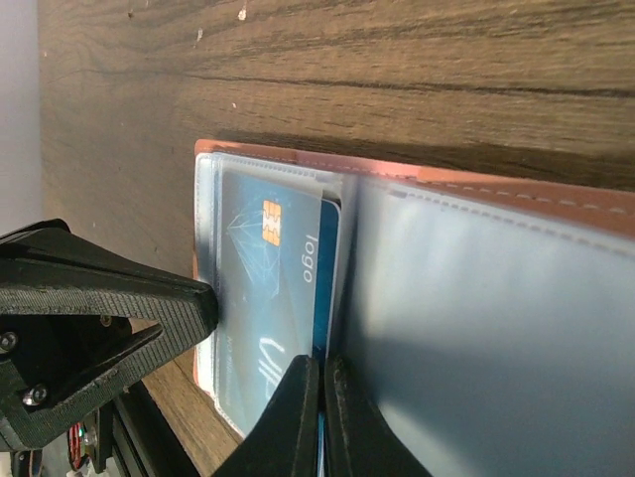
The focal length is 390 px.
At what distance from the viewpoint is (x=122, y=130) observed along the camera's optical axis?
240mm

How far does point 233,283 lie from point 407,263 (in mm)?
62

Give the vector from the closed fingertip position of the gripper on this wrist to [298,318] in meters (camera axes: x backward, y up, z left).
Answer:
(-0.002, 0.014, 0.006)

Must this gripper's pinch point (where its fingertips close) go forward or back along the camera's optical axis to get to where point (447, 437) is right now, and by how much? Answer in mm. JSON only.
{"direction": "back", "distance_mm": 17}

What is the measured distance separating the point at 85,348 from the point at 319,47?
0.136 metres

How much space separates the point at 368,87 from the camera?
0.309 feet

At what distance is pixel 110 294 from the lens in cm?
12.0

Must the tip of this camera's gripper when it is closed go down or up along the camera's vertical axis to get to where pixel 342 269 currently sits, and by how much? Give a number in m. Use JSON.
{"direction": "up", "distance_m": 0.027}

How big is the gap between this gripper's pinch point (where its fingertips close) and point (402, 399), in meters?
0.020

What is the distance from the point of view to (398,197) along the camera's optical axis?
82 mm

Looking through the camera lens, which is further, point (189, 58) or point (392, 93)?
point (189, 58)

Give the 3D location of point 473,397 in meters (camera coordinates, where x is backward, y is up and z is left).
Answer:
(-0.073, -0.030, -0.030)

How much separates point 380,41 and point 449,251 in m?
0.053

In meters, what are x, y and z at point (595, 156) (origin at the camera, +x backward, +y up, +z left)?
(-0.061, 0.013, -0.045)

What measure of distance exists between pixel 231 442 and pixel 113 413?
18.8 cm

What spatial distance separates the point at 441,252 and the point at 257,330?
0.061 m

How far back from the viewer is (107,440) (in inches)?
11.75

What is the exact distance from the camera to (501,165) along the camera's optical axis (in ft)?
0.236

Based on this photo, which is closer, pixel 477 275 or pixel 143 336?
pixel 477 275

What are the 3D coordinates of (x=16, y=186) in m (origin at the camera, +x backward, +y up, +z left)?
(-0.539, 0.073, 0.421)

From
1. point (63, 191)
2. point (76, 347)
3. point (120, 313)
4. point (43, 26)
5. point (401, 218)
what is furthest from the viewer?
point (43, 26)

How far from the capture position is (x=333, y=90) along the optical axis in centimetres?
10.3

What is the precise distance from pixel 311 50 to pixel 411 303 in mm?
75

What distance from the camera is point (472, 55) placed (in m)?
0.075

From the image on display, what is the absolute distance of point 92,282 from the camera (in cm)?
12.1

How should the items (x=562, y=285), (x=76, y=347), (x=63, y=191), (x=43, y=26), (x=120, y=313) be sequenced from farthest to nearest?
(x=43, y=26)
(x=63, y=191)
(x=76, y=347)
(x=120, y=313)
(x=562, y=285)

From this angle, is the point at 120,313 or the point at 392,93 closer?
the point at 392,93
